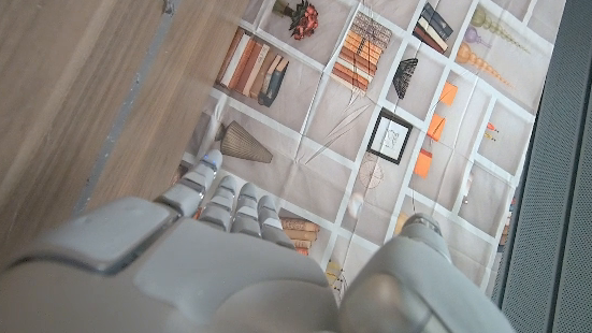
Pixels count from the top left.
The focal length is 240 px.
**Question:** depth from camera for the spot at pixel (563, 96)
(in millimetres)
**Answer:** The spot at pixel (563, 96) lies at roughly 1429 millimetres from the camera.

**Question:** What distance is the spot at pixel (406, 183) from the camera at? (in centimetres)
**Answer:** The spot at pixel (406, 183) sits 64 centimetres from the camera.

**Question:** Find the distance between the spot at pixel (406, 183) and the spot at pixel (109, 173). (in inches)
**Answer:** The real-world distance between the spot at pixel (406, 183) and the spot at pixel (109, 173) is approximately 25 inches.

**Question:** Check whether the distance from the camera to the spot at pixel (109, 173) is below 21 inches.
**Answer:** yes

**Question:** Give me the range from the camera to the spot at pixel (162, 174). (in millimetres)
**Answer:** The depth of the spot at pixel (162, 174) is 414 millimetres.

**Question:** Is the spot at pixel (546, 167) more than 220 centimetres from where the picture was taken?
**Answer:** no

